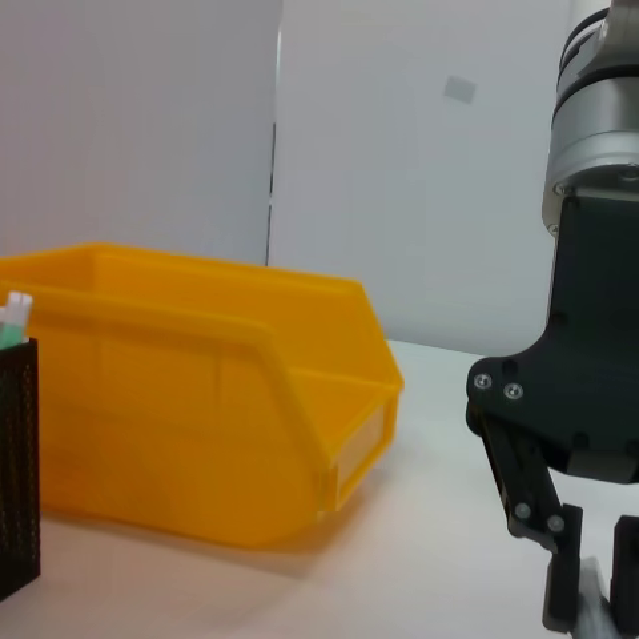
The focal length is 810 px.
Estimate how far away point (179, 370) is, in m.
0.385
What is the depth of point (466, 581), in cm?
40.0
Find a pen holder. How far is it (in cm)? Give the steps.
Location: (19, 360)
Endpoints: (19, 345), (19, 589)
Size in pixels = 589 - 345 = 244 px
True size: about 10.9 cm
Distance = focal length * true size / size in pixels = 810 * 10.9 / 244 = 36.2 cm
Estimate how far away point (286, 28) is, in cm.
85.2
